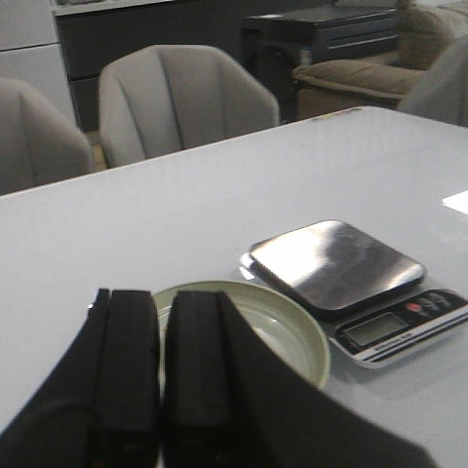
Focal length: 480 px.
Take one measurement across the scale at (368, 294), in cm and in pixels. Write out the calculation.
Real span: about 19.5 cm
Edge pixels: (285, 233), (428, 344)
Apparent span = sqrt((428 - 285)^2 + (344 - 233)^2) = 181 px
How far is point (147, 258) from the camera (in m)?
0.631
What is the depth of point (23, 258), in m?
0.670
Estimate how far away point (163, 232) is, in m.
0.692
